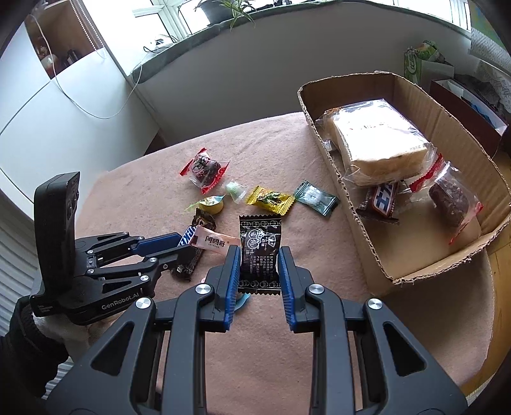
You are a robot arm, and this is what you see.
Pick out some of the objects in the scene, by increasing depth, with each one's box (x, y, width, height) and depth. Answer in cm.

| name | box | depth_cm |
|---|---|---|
| packaged bread | [321, 99, 114, 87] | 14.5 |
| pink candy wrapper | [190, 226, 51, 30] | 18.8 |
| dark green wrapped candy | [294, 180, 45, 37] | 19.0 |
| yellow wrapped candy | [246, 186, 49, 30] | 20.8 |
| yellow wrapped candy | [185, 195, 39, 20] | 21.1 |
| red clear snack packet | [179, 148, 51, 46] | 24.5 |

